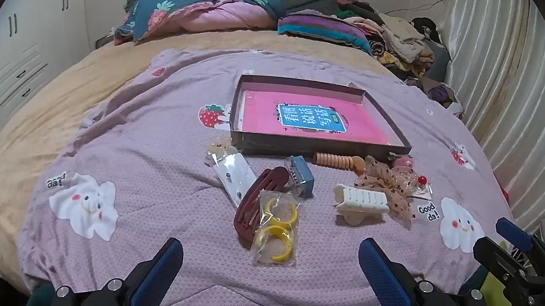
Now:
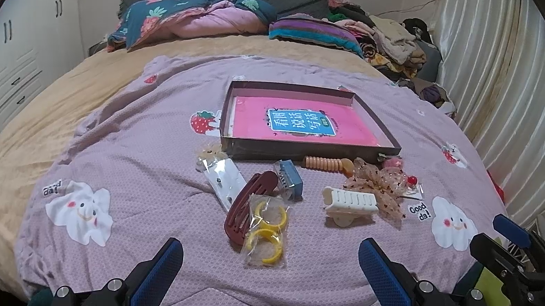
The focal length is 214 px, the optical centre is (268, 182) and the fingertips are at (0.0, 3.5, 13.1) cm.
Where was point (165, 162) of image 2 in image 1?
[172, 155]
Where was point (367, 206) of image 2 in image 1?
[378, 205]
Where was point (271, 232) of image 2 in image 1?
[282, 229]
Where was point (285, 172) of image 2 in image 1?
[296, 168]
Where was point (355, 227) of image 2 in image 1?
[365, 225]
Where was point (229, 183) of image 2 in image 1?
[238, 177]
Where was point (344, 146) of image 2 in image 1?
[354, 143]
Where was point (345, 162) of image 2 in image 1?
[356, 159]
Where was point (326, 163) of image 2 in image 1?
[337, 160]
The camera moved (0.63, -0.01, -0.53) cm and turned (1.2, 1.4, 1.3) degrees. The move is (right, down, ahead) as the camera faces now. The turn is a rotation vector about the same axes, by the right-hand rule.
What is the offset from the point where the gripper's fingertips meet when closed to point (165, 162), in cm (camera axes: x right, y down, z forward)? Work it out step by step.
Same point in image 1: (172, 155)
Lens distortion: small
With the camera's turn undone = (172, 155) rotated by (-1.2, -1.4, -1.3) degrees = (165, 162)
Parallax in x = 165 - 165 = 0 px, too small to triangulate
Estimated depth ≈ 28.3 cm
Right of the camera ≈ -15.0 cm
Down from the camera ≈ -3.0 cm
From the fingertips = (right, down, depth) - fingertips = (-15.0, -3.0, 28.3) - (0.0, 3.5, 13.1) = (-15.0, -6.5, 15.2) cm
Would the fingertips close on that exact spot? no
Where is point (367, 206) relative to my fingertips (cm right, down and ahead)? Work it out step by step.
Same point in image 1: (378, 205)
Lens distortion: too large to triangulate
Estimated depth ≈ 23.7 cm
Right of the camera ≈ 11.9 cm
Down from the camera ≈ 2.8 cm
From the fingertips = (right, down, depth) - fingertips = (11.9, 2.8, 23.7) - (0.0, 3.5, 13.1) = (11.9, -0.7, 10.6) cm
Would the fingertips close on that exact spot? no
